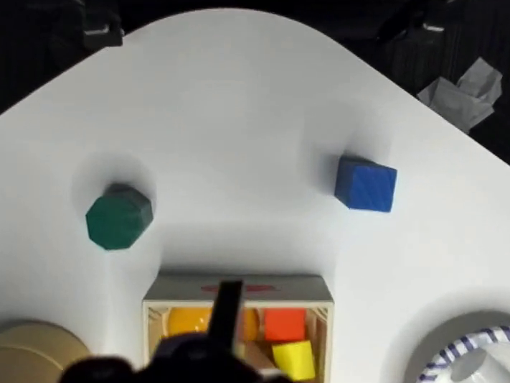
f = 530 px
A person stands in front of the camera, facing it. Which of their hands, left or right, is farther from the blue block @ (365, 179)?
right
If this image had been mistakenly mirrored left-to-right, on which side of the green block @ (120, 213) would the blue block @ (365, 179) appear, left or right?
left
